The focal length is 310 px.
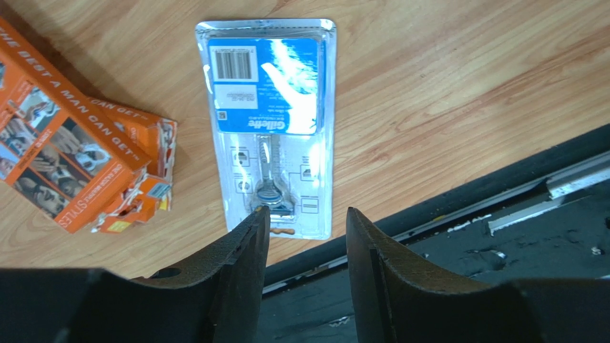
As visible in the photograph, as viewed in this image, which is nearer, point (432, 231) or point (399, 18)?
point (399, 18)

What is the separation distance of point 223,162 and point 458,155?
204mm

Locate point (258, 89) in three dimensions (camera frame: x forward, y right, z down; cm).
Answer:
(22.8, -3.7, -6.2)

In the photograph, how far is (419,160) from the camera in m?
0.26

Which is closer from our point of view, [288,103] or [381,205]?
[288,103]

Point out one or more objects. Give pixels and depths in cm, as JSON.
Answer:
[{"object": "flat orange multi-pack", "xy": [61, 165], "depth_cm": 23.6}]

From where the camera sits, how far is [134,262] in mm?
353

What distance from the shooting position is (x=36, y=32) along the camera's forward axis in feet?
0.80

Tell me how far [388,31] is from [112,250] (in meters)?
0.36

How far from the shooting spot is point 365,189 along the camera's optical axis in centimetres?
28.1

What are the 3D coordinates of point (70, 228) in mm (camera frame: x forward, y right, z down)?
(263, -205, 47)

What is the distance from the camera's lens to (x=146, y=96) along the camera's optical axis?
0.26m

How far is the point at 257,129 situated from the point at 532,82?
20.9cm

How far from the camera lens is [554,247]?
11.20 inches

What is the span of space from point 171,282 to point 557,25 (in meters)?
0.28

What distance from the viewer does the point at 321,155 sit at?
26.8cm

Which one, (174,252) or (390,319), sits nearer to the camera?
(390,319)

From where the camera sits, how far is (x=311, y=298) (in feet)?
1.15
